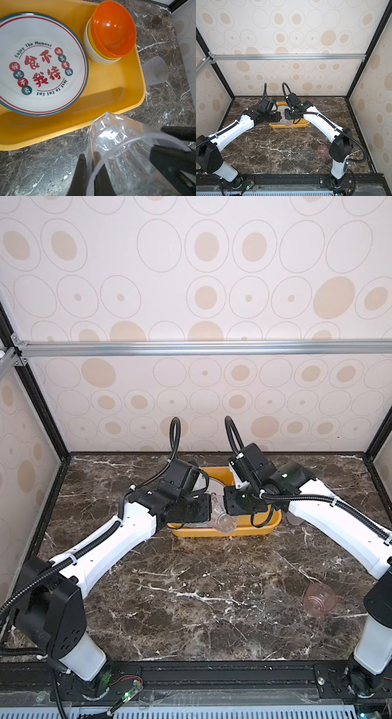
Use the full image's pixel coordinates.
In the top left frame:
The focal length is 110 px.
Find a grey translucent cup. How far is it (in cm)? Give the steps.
Location: (154, 71)
Opposite edges: (152, 57), (158, 83)
Size in pixels = sqrt((158 - 152)^2 + (83 - 57)^2) = 27 px
Actual size: about 7.1 cm
Distance = focal length * actual size / size in pixels = 110 * 7.1 / 27 = 28.9 cm
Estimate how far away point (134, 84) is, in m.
0.31
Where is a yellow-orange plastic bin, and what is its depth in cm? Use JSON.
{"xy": [2, 135], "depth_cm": 18.3}
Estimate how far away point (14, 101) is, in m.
0.20
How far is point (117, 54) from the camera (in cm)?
24.6
